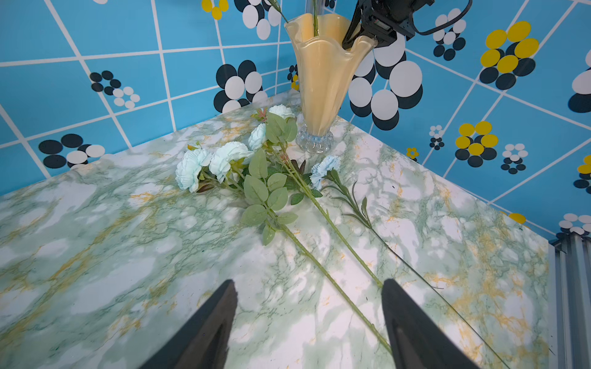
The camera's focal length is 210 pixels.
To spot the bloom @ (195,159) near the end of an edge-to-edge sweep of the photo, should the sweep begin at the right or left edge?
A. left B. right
B
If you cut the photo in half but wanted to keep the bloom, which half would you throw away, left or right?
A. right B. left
A
